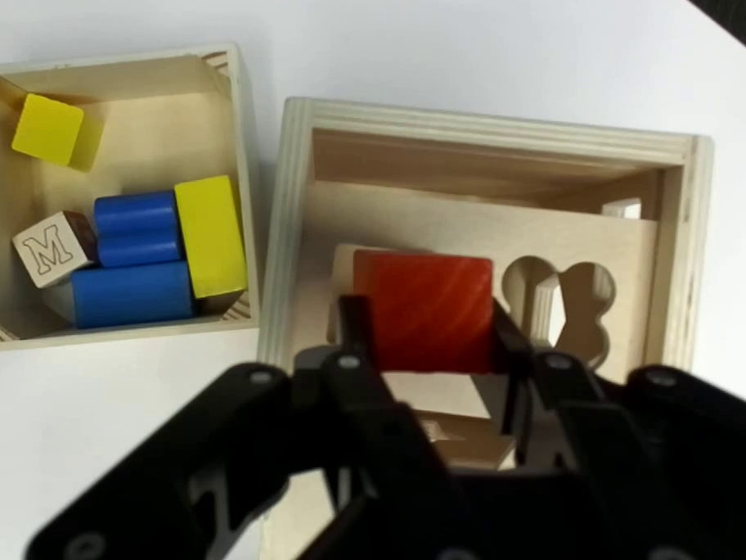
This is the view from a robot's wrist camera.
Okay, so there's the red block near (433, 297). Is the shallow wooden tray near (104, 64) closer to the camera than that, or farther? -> farther
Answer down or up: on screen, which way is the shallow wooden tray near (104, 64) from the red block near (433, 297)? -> up
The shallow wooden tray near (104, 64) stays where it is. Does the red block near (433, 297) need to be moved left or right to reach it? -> left
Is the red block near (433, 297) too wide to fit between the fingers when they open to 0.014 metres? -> Yep
